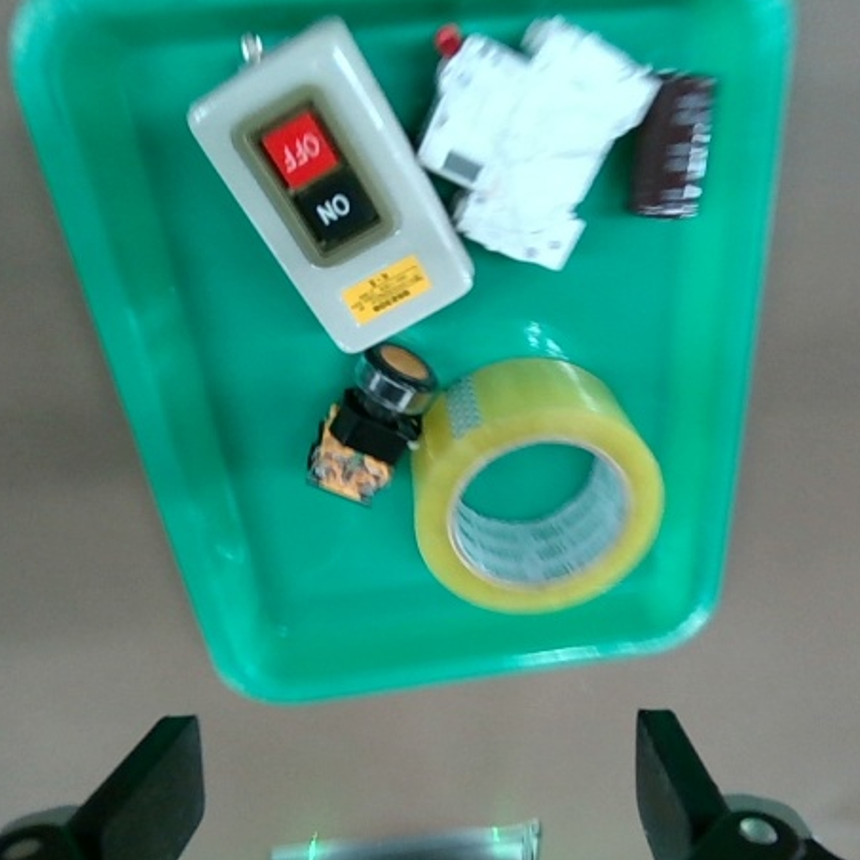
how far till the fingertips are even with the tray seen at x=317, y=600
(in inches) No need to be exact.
9 inches.
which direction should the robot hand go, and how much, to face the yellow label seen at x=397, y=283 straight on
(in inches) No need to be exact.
Left: 1 inch / up: 4 inches.
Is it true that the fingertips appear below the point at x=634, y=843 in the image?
No.
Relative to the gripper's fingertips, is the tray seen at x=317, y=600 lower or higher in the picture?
The tray seen at x=317, y=600 is higher in the picture.
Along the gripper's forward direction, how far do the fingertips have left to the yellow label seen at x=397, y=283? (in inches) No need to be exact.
4 inches.
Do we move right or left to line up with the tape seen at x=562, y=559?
Right.
